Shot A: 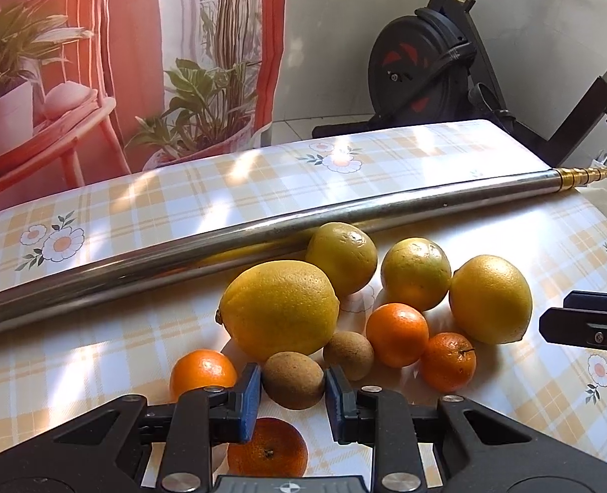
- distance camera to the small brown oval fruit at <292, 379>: 136 millimetres
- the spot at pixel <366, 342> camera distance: 199 millimetres
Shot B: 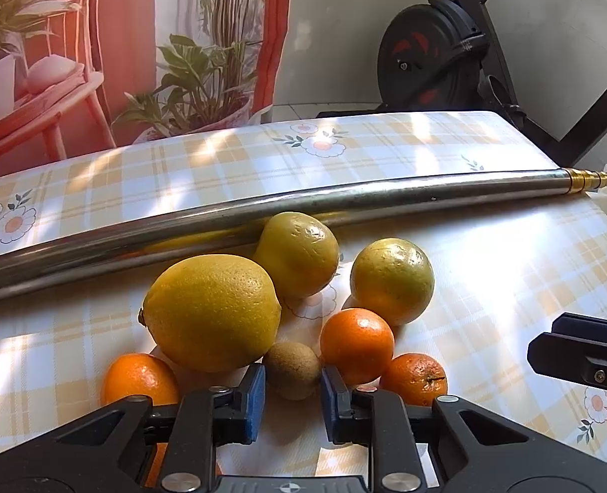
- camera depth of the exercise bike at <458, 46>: 889 millimetres
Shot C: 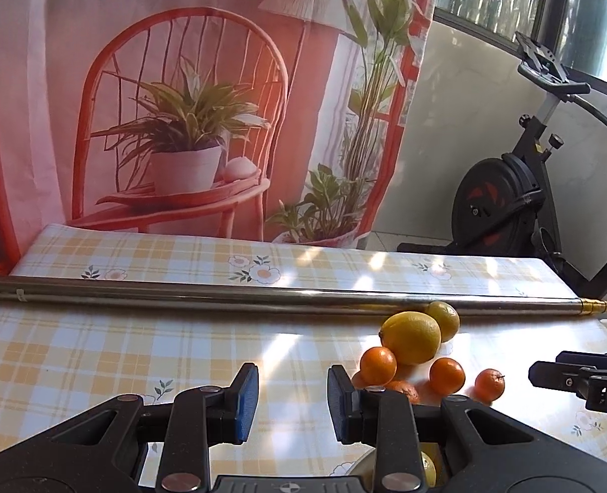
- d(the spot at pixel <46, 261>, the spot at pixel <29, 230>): 121 millimetres
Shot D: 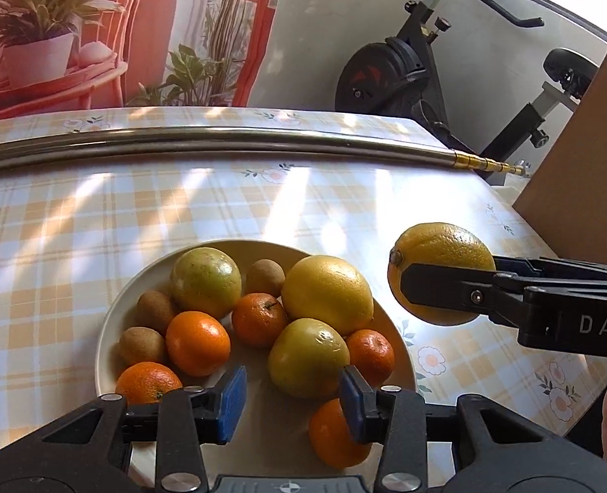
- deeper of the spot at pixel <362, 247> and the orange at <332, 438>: the spot at pixel <362, 247>
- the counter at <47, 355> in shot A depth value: 189 millimetres
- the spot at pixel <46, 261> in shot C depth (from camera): 399 millimetres
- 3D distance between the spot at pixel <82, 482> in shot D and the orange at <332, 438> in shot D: 138 millimetres
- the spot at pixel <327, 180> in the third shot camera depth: 958 millimetres
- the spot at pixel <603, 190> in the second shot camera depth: 407 millimetres
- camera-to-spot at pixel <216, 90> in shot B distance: 750 millimetres
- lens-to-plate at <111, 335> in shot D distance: 188 millimetres
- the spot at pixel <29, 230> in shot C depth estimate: 464 millimetres
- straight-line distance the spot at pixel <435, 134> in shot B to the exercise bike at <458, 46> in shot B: 729 millimetres
